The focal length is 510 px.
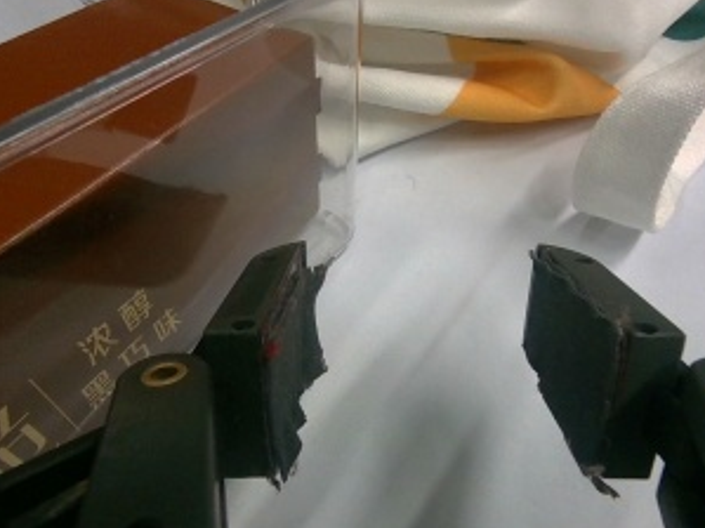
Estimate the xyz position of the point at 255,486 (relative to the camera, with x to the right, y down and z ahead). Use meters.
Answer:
(-0.021, 0.048, 0.111)

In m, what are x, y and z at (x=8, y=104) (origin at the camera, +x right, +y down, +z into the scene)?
(-0.061, -0.028, 0.093)

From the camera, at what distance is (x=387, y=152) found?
7.23 inches

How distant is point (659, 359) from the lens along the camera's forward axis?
67 mm

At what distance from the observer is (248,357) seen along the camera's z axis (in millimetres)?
67

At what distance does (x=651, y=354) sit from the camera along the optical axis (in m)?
0.067

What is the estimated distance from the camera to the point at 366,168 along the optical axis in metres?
0.178

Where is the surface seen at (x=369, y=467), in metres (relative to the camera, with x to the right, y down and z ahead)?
(0.004, 0.046, 0.114)

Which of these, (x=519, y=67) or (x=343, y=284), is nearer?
(x=343, y=284)

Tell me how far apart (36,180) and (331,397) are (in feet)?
0.253

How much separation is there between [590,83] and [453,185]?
0.058 meters

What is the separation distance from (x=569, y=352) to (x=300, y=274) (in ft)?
0.151

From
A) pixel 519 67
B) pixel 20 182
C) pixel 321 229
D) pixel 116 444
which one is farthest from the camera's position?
pixel 519 67

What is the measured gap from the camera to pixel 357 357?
131 millimetres

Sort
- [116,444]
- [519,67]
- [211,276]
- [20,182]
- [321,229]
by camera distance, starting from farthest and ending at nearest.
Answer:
[519,67] → [321,229] → [211,276] → [20,182] → [116,444]

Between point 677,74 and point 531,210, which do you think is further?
point 531,210

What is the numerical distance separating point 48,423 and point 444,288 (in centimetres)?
9.9

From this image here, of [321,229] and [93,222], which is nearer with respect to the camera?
[93,222]

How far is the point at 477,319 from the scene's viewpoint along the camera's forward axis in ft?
0.459

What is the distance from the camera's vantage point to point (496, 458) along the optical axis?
116mm

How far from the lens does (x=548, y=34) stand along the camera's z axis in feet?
0.522

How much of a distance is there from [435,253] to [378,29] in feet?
0.227

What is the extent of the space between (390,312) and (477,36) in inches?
3.53
